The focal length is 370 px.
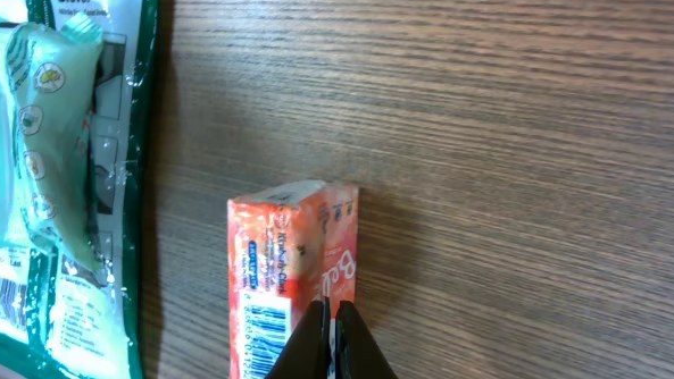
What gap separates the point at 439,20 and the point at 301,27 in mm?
53

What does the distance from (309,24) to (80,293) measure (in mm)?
195

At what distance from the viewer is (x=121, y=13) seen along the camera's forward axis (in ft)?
0.531

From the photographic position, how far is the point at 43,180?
0.155m

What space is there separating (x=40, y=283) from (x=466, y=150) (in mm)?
247

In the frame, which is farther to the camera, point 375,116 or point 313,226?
point 375,116

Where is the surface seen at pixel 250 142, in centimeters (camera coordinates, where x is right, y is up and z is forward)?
(-3.8, 2.1, 16.2)

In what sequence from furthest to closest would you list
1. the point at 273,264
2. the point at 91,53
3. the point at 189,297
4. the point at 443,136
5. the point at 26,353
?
the point at 26,353, the point at 189,297, the point at 91,53, the point at 443,136, the point at 273,264

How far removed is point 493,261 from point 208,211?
0.126 metres

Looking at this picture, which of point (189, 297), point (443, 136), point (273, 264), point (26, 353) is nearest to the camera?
point (273, 264)

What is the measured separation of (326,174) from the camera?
5.93 inches

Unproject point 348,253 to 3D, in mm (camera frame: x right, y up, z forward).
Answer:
(4, -24, 141)

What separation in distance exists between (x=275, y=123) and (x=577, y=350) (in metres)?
0.139

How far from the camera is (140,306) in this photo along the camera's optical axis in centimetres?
20.3

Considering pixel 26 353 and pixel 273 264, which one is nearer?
pixel 273 264

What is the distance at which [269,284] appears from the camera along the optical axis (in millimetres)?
104

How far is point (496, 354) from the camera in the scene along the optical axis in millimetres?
137

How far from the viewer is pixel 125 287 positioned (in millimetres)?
189

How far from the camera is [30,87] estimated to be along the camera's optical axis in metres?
0.146

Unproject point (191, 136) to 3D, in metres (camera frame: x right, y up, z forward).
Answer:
(-0.069, 0.025, 0.173)

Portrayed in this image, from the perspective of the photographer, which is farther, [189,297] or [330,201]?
[189,297]

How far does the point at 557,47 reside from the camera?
11.6 cm

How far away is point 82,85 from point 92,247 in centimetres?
8.0
